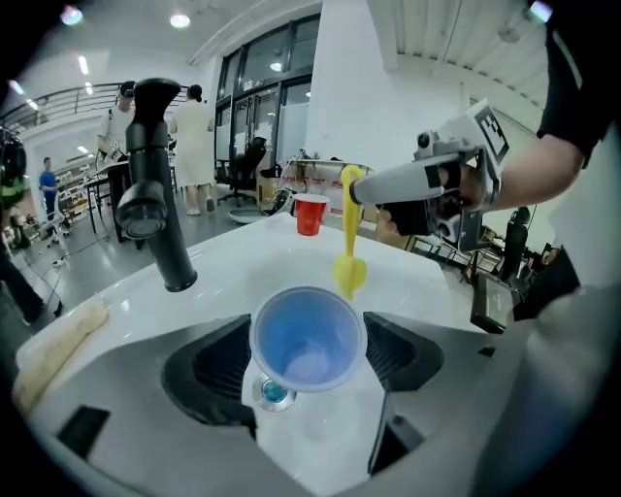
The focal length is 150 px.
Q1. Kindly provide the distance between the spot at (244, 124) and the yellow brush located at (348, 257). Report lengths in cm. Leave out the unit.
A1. 458.6

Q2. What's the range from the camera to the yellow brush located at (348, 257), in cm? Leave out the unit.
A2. 15.3

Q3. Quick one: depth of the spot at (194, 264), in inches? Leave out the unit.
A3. 7.3

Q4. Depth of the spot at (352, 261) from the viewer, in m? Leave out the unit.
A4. 0.149

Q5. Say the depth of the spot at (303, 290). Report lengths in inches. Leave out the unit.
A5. 3.8

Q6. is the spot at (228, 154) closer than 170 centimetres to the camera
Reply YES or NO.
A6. NO.

